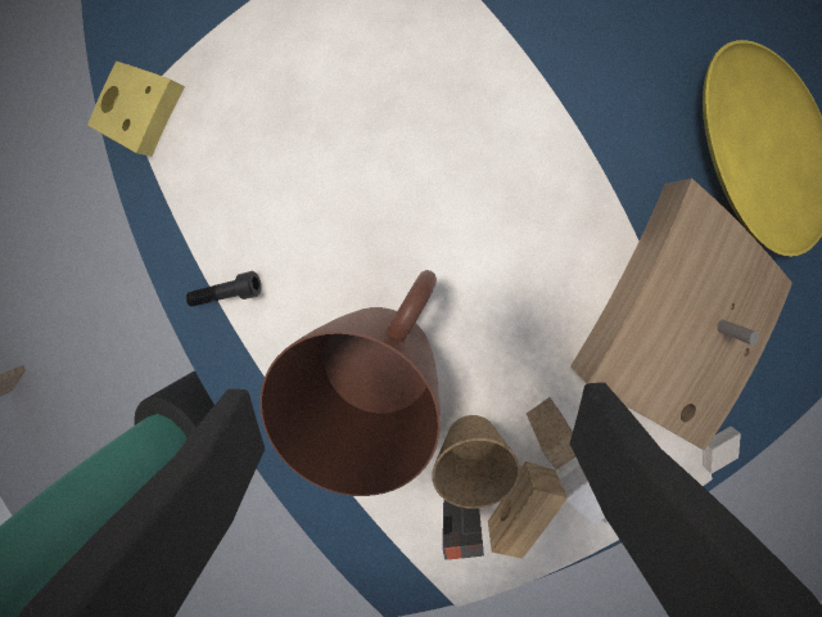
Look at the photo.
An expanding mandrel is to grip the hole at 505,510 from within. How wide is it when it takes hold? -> 1.8 cm
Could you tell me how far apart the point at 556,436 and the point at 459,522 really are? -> 8.8 cm
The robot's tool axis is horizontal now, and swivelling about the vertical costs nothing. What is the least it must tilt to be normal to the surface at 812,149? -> 64°
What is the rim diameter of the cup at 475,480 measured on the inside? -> 5.2 cm
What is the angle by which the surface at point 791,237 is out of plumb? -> 59°
